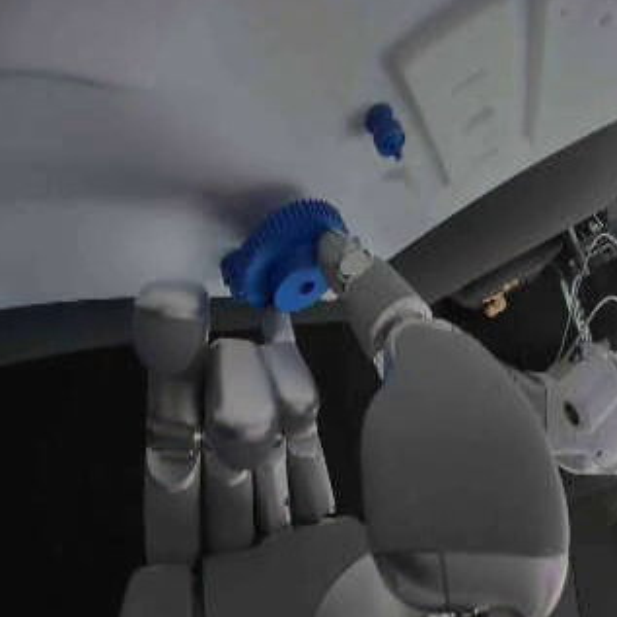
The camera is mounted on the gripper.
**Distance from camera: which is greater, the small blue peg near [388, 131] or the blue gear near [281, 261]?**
the blue gear

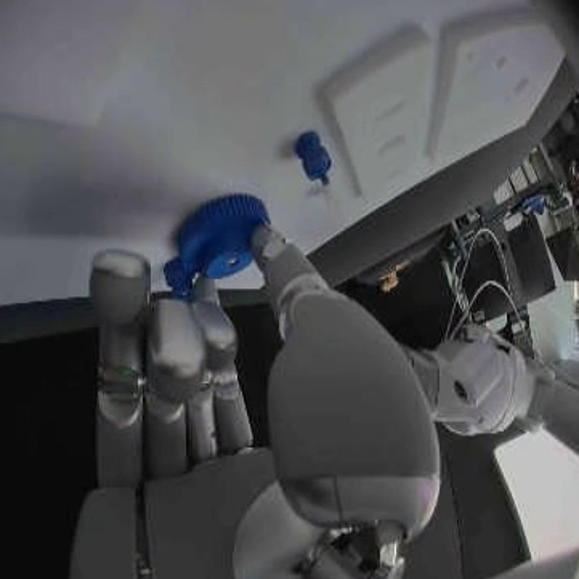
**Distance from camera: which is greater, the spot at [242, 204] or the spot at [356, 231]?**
the spot at [356, 231]

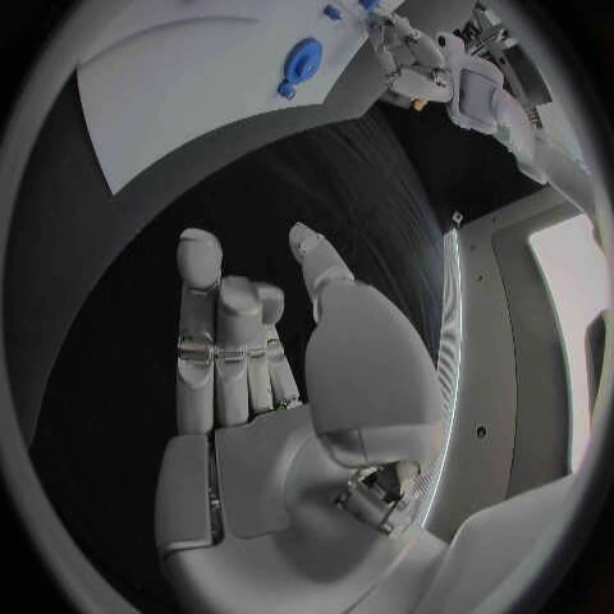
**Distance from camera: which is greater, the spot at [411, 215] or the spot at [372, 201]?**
the spot at [411, 215]

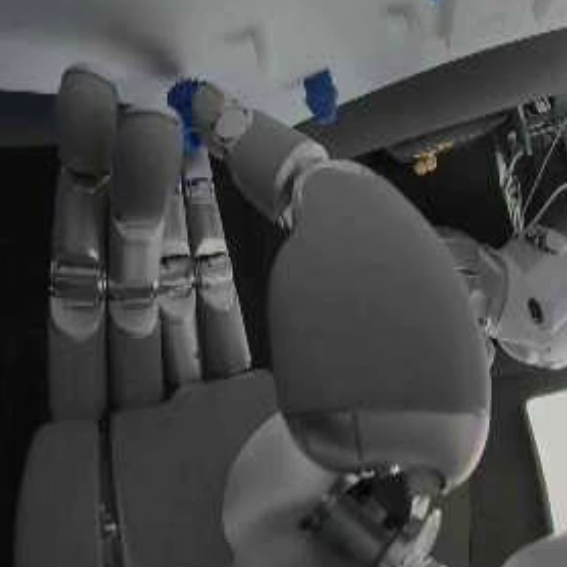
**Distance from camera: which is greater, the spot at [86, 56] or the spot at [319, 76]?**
the spot at [319, 76]

